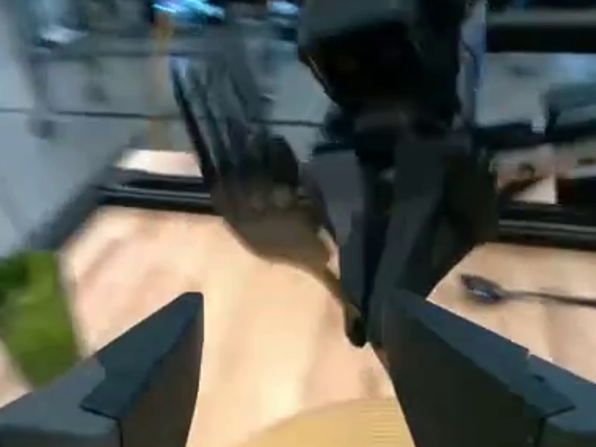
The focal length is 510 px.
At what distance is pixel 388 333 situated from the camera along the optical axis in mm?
105

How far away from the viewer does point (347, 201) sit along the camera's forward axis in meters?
0.215

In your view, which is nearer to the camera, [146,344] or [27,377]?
[146,344]

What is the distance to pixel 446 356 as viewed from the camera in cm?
8.0

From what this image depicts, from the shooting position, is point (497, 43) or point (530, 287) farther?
point (497, 43)

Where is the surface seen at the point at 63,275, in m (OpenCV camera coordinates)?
(-0.217, 0.048, 0.450)

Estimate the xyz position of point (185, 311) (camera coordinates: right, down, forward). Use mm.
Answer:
(-21, 16, 92)

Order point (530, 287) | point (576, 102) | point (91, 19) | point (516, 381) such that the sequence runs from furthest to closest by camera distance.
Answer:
point (91, 19) → point (530, 287) → point (576, 102) → point (516, 381)

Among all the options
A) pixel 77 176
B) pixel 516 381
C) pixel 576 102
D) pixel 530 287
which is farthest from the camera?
pixel 77 176

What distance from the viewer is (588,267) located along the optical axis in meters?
0.612

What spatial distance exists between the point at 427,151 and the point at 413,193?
0.017 m

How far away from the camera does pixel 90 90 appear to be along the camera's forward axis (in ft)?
11.193

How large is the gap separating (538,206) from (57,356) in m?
0.603

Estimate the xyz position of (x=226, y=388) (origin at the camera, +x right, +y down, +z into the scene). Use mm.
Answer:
(-68, 155, 472)

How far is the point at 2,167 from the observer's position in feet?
8.603

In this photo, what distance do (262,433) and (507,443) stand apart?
399 mm

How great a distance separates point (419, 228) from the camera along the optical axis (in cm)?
19.8

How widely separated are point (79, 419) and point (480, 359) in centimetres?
5.4

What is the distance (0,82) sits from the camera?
11.895 feet

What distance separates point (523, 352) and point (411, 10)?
148mm

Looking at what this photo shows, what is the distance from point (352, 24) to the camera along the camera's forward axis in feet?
0.640

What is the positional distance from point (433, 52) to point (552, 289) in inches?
17.99
